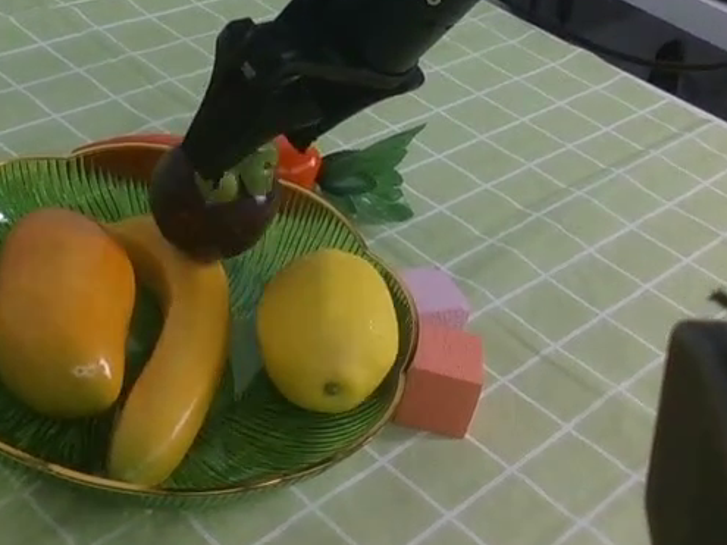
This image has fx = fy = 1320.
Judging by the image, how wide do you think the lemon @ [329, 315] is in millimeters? 63
